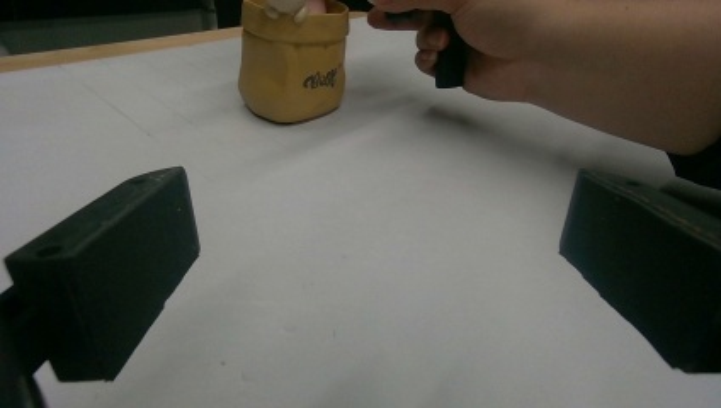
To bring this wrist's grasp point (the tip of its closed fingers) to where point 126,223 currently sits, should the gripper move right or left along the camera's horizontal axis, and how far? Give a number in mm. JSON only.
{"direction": "left", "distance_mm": 47}

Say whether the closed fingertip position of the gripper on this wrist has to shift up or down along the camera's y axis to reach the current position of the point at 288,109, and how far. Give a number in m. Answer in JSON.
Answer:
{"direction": "up", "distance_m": 0.065}

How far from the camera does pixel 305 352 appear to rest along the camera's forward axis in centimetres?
14.4

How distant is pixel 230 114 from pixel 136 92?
0.083 metres

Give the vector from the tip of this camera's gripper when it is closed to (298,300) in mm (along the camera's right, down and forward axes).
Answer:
(-32, 47, 55)

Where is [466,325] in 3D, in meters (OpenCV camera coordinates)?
(0.047, 0.053, 0.163)

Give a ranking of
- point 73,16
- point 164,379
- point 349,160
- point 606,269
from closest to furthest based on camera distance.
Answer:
point 606,269 → point 164,379 → point 349,160 → point 73,16

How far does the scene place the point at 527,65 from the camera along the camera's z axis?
253 mm

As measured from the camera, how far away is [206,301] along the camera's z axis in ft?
0.512

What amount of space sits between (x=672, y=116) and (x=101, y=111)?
15.09 inches

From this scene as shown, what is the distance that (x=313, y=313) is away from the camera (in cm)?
15.8

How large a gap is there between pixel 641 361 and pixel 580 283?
4.2 cm

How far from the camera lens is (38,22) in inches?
49.85

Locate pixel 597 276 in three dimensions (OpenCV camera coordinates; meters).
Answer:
(0.048, 0.015, 0.075)

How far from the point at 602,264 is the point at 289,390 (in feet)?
0.359

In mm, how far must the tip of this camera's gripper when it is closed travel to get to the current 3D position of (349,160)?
150

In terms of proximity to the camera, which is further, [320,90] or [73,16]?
[73,16]

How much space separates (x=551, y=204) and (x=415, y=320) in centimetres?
14.0

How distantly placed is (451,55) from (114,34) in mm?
1642

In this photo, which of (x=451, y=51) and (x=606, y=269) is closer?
(x=606, y=269)

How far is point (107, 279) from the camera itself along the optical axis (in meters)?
0.061

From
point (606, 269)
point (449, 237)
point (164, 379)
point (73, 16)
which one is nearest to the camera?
point (606, 269)

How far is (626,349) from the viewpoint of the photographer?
0.162 metres

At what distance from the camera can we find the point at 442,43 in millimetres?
279

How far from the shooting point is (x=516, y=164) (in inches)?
11.05

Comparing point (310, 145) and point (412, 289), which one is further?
point (310, 145)

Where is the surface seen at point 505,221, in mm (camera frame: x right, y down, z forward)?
(88, 11, 223)
